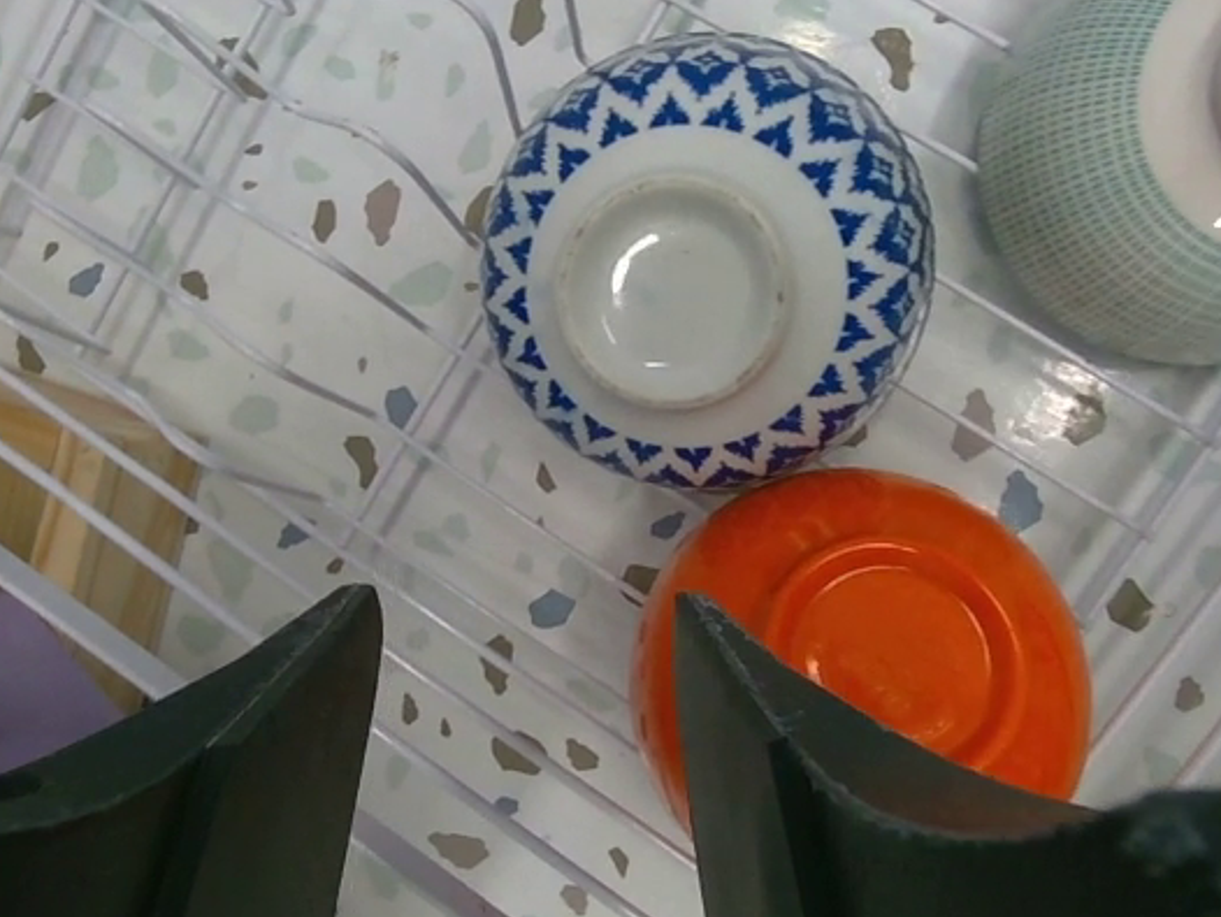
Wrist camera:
- Could you tell me whether the blue-and-white patterned bowl near (711, 247) would fit into a gap 200 millimetres wide?
- Yes.
- What's the straight distance from the glossy orange-red bowl near (887, 588) over to the blue-and-white patterned bowl near (711, 247)? Roughly is fine. Say it as you would aloud.
- Seventy-nine millimetres.
